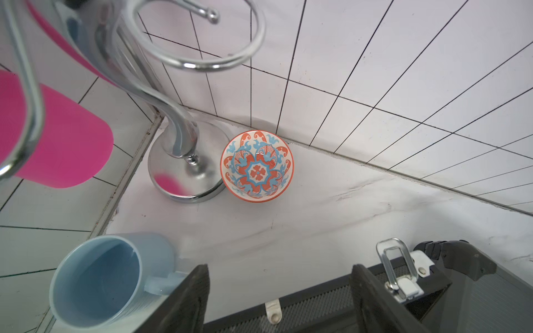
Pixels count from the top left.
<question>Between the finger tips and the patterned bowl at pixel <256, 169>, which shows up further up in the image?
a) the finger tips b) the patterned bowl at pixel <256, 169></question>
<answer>b) the patterned bowl at pixel <256, 169></answer>
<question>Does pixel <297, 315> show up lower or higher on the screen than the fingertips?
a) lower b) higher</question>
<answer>a) lower</answer>
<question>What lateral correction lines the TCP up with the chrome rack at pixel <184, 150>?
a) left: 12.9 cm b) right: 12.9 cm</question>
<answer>a) left: 12.9 cm</answer>
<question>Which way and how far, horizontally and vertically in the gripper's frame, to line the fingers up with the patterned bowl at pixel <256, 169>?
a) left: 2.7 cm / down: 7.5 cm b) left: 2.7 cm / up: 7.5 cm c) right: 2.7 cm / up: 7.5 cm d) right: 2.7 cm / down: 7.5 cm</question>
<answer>a) left: 2.7 cm / down: 7.5 cm</answer>
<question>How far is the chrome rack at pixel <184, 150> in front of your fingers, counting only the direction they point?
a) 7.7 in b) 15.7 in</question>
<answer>a) 7.7 in</answer>
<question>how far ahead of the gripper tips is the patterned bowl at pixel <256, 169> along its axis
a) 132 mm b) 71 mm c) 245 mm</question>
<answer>c) 245 mm</answer>
